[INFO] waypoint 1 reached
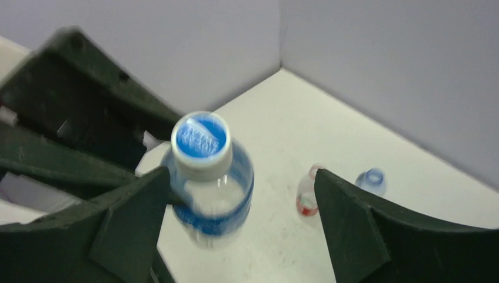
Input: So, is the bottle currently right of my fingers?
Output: no
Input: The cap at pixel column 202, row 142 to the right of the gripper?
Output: no
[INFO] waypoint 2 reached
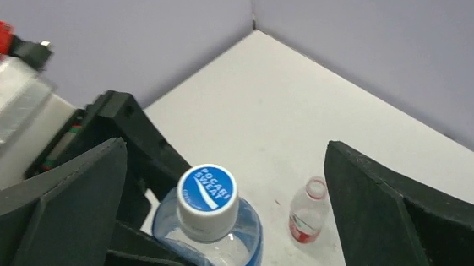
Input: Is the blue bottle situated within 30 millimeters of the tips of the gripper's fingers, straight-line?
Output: no
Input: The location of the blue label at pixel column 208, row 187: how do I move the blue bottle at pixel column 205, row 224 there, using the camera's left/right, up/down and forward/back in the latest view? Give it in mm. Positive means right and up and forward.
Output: +1, +18, +3
